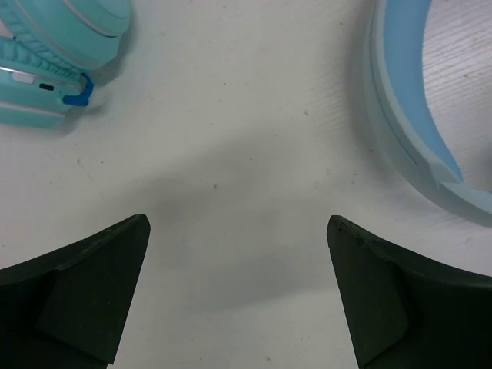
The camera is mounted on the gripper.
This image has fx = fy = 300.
How far from the tips of my gripper is the headphones @ column 431, row 161, in inches?
=> 3.7 in
Where does the blue ear cup @ column 75, row 34 sit laterally compared with the fingertips, in inches?
=> 3.8 in left
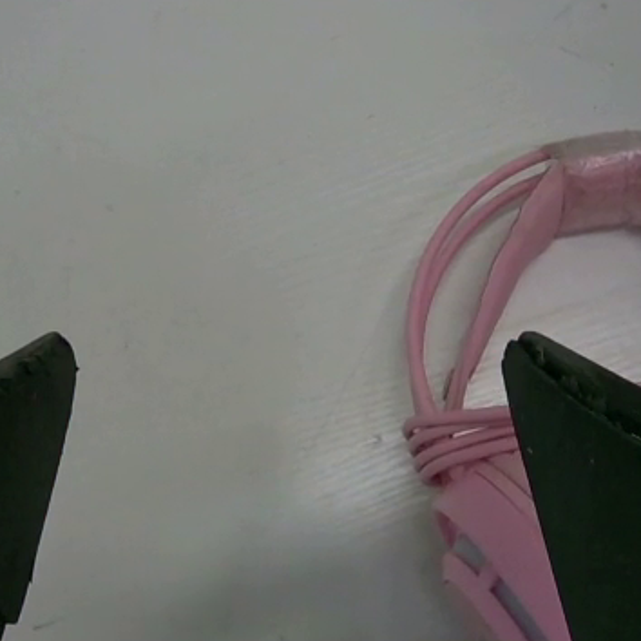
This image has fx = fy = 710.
How far from the tips of my gripper is the headphones, in inches?
=> 6.9 in
